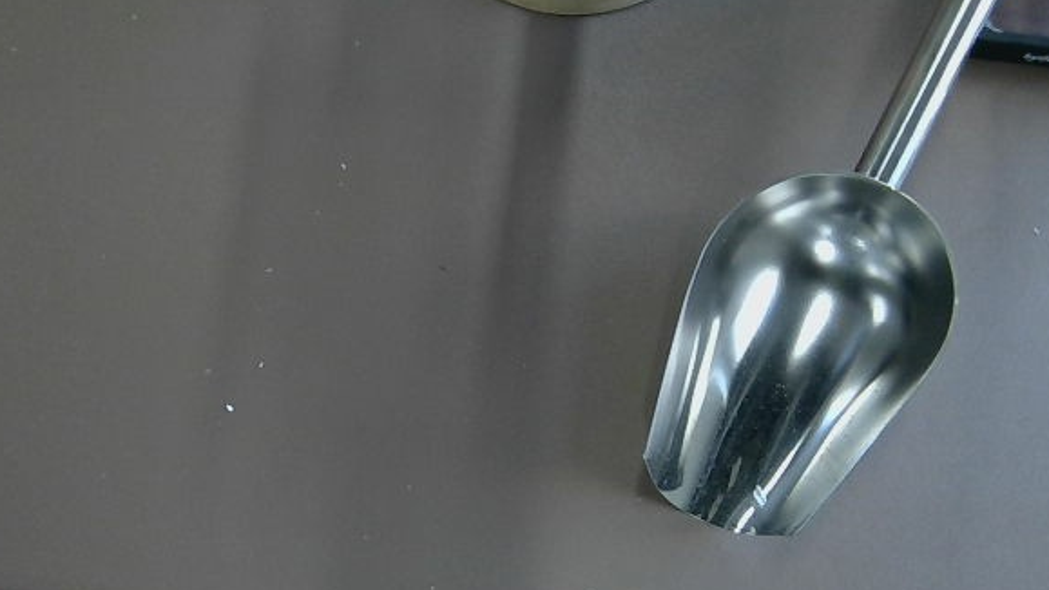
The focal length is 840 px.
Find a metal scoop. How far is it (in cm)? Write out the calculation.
Pixel: (807, 375)
Endpoints: (777, 184), (951, 319)
Apparent size = √((951 - 777)² + (319 - 184)²) = 220 px
True size ≈ 8.3 cm
Depth = focal length · true size / apparent size = 840 · 8.3 / 220 = 31.7 cm
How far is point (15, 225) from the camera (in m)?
0.383
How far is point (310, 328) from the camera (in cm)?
37.1
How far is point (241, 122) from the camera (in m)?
0.380
